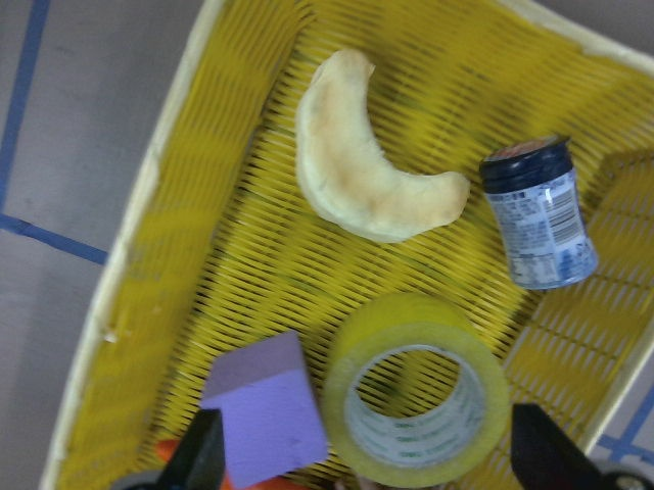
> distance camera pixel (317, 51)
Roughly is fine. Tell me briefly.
Seen from the camera, pixel (317, 51) lies at a depth of 11 inches.
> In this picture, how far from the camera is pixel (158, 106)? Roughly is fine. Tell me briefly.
From where the picture was taken, pixel (158, 106) is about 12 inches away.
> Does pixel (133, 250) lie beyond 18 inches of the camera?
No.
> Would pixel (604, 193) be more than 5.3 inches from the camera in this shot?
Yes.
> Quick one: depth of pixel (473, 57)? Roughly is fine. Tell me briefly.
The distance from the camera to pixel (473, 57) is 11 inches.
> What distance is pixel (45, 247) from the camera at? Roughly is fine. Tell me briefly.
The camera is separated from pixel (45, 247) by 13 inches.
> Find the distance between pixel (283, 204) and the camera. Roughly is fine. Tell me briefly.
Along the camera's viewing axis, pixel (283, 204) is 12 inches out.
